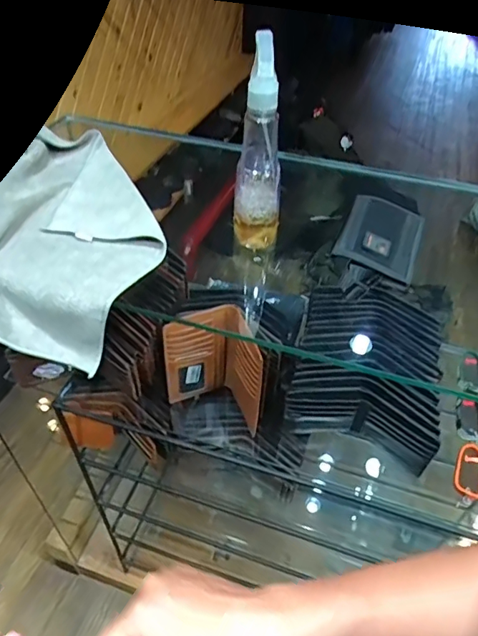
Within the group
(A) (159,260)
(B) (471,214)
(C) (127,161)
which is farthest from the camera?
(B) (471,214)

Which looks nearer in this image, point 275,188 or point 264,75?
point 264,75

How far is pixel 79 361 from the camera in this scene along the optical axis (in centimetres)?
57.1

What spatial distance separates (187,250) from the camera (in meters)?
2.228

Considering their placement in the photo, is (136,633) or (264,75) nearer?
(136,633)

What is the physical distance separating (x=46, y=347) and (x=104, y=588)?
3.588 feet

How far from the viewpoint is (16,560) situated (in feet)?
4.600

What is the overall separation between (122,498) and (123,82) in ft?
4.861

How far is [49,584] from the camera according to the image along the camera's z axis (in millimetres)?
1340

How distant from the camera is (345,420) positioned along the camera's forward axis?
0.701 m

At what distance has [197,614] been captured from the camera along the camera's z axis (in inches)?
13.05

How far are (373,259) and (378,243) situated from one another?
2.0cm

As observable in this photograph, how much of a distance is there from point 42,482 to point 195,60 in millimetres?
1757

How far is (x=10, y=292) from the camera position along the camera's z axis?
0.528m

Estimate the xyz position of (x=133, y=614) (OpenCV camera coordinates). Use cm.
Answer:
(-7.2, 20.3, 32.8)

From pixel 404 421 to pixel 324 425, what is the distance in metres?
0.116

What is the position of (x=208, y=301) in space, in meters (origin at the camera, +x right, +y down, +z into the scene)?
(-0.047, -0.025, 0.734)

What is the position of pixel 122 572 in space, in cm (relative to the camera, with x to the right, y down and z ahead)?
(-32.2, 70.5, 133.0)

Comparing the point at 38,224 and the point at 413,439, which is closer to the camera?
the point at 38,224

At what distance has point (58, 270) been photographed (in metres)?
0.525

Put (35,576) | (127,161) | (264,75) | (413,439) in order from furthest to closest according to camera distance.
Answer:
(127,161) → (35,576) → (413,439) → (264,75)

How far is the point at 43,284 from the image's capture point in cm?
51.4

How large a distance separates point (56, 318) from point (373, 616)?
0.416m
